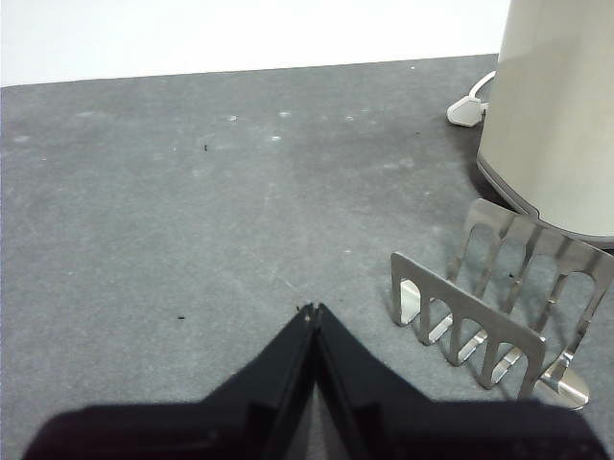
When pixel (467, 418) and pixel (177, 79) are compared by camera distance, the farther is pixel (177, 79).
In the depth comparison of pixel (103, 258) and pixel (29, 18), the closer one is pixel (103, 258).
From the lens, pixel (3, 92) is about 61.3 centimeters away.
Of pixel (211, 210) and pixel (31, 94), the more remote from the camera is pixel (31, 94).
In the real scene, pixel (211, 210) and pixel (103, 258) are separated by 9.0 centimeters, point to point.
The segment joining pixel (31, 94) and pixel (3, 92) has a length of 4.8 centimeters.
Between pixel (29, 18) and pixel (467, 418), the distance is 74.0 centimeters.
